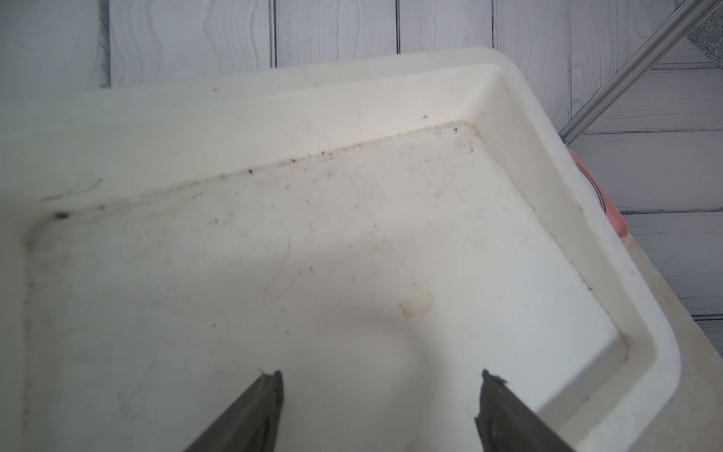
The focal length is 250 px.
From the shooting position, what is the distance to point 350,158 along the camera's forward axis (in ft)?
0.463

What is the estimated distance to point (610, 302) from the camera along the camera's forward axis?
139mm

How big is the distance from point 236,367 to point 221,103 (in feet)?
0.314

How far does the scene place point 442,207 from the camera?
14.4 cm

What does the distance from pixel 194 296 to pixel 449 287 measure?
0.375 ft

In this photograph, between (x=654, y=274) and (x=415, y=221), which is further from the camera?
(x=654, y=274)

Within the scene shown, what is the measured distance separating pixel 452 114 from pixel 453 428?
0.161m

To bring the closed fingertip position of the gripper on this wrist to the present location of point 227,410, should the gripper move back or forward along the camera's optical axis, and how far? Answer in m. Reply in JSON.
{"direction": "back", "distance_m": 0.023}

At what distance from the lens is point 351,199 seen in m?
0.133

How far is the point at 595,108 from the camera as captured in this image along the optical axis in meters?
0.524

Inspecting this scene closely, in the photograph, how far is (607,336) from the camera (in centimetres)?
13.8

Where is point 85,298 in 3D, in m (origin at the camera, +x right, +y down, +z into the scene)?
(-0.105, 0.022, 0.093)

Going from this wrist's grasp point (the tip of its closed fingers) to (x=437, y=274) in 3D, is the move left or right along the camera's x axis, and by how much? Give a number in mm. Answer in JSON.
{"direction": "right", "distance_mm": 36}

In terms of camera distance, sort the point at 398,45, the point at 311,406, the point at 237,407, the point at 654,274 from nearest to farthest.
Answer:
the point at 237,407, the point at 311,406, the point at 398,45, the point at 654,274

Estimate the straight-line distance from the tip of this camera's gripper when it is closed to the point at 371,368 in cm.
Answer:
1.2

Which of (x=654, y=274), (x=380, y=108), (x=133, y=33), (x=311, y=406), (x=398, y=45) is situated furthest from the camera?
(x=654, y=274)

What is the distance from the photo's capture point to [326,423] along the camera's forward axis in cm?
9.7

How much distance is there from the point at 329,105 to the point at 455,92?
80 millimetres

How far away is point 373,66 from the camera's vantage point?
4.87 inches

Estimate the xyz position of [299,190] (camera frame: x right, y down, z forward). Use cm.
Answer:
(-3.4, -2.2, 12.8)

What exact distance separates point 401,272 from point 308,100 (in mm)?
87

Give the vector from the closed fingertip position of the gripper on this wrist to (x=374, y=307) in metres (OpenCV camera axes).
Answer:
(0.003, -0.020, 0.021)

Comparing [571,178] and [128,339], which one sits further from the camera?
[571,178]

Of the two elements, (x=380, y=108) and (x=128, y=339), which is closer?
(x=128, y=339)

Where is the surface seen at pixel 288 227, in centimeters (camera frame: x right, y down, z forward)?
(-3.7, -0.4, 12.0)

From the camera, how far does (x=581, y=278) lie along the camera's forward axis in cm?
14.7

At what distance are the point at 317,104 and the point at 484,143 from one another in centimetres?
11.3
